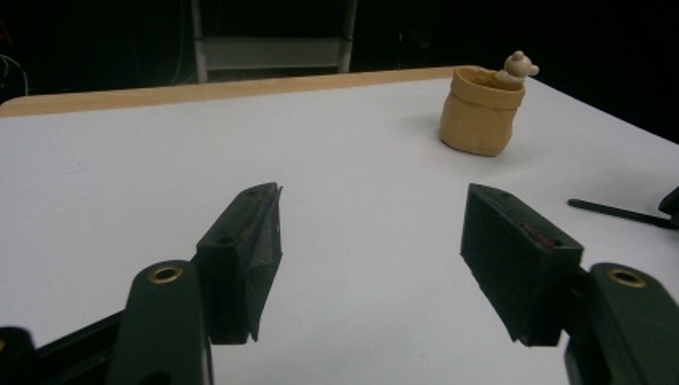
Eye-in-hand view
Width across the tan cup at <482, 105>, please.
A: 3 centimeters B: 4 centimeters C: 7 centimeters
C
